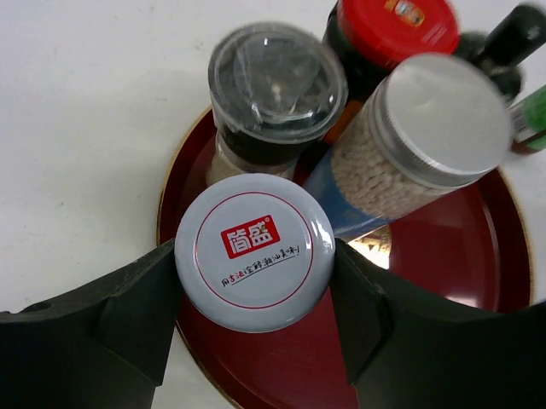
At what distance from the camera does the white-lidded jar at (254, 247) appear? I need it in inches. Roughly 5.0 inches.
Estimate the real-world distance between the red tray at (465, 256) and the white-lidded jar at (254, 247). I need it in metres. Around 0.240 metres.
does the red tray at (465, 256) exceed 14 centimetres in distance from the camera yes
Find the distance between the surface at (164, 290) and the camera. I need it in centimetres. Estimated at 11.7 centimetres.
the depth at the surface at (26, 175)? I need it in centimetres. Roughly 24.3 centimetres from the viewpoint.
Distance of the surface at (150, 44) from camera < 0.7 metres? yes
